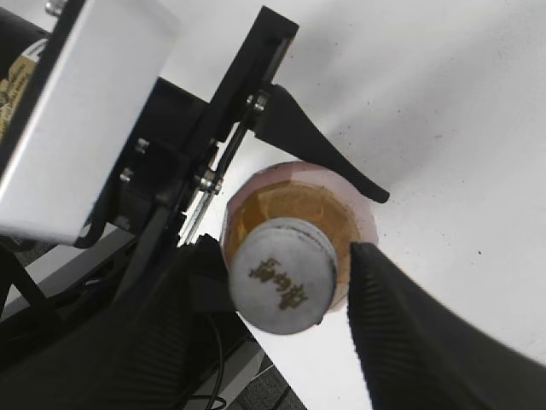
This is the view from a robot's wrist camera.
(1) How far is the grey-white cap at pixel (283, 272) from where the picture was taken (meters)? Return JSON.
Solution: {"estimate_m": 0.112}
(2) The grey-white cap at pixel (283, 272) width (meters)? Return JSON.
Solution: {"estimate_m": 0.029}
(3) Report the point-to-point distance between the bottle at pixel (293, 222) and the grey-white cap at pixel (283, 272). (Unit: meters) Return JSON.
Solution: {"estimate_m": 0.016}
